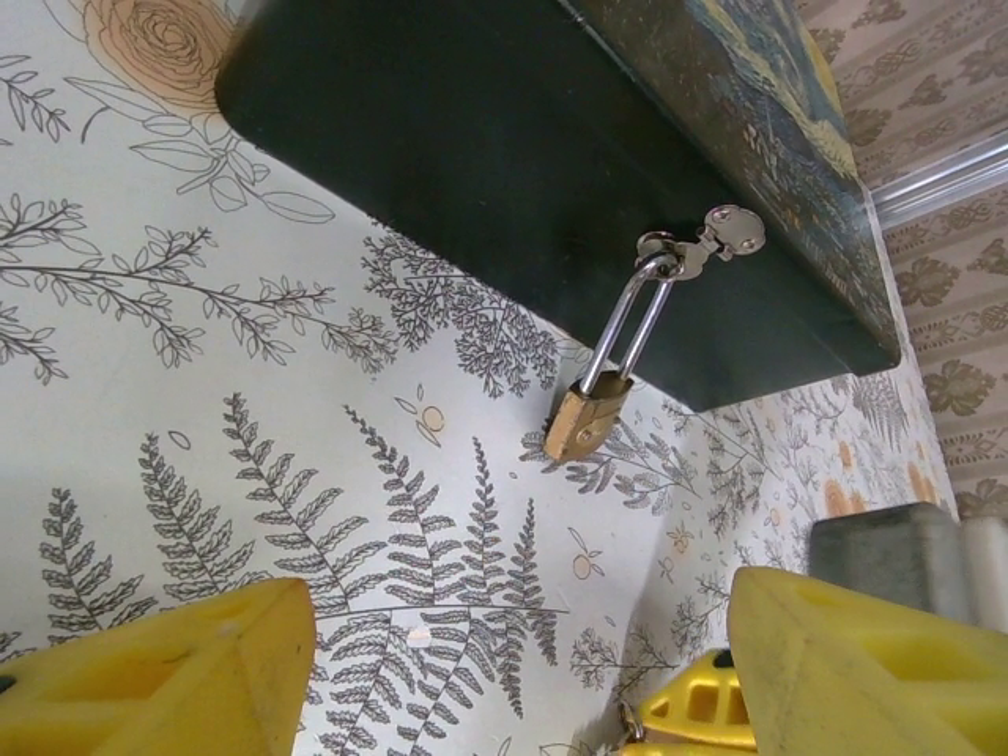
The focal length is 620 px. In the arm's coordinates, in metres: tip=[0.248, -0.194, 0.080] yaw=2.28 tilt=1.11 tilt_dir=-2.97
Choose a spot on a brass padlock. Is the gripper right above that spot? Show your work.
Brass padlock: at (592, 402)
Where the gripper would land: (309, 623)
Gap right in the picture: about 0.072 m
Gap up in the picture: about 0.065 m
Picture right, in the arm's axes = (cos(yaw), sin(yaw)) = (cos(2.28), sin(2.28)) = (-0.651, 0.759)
Picture up, in the arm's axes = (-sin(yaw), cos(yaw)) = (-0.759, -0.651)
Move = gap right * picture right + gap up * picture up = 0.072 * (-0.651, 0.759) + 0.065 * (-0.759, -0.651) = (-0.096, 0.012) m
Goal = tip + move = (0.248, -0.194) + (-0.096, 0.012) = (0.152, -0.182) m
Length of the move = sqrt((-0.096)^2 + 0.012^2) = 0.097 m
Lined up (within 0.02 m)? 0.097 >= 0.02, so no
